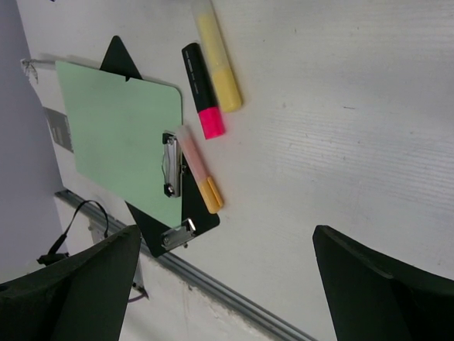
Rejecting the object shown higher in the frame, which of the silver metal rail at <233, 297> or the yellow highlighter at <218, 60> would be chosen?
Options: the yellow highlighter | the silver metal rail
the silver metal rail
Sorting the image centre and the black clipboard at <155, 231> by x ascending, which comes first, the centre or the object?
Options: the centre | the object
the object
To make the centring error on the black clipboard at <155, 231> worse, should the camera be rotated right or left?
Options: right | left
right
